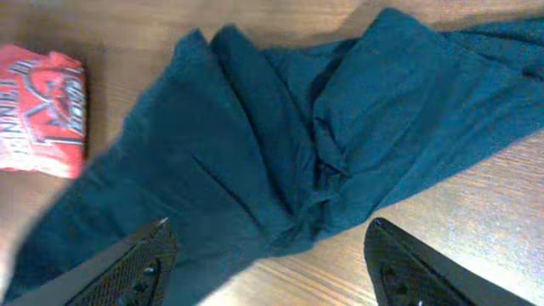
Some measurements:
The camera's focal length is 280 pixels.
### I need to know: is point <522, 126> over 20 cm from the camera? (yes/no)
Yes

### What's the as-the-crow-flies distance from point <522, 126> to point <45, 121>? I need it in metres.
0.634 m

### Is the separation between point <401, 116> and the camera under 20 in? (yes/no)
Yes

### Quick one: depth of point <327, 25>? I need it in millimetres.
323 mm

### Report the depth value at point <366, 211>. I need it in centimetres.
29.8 cm

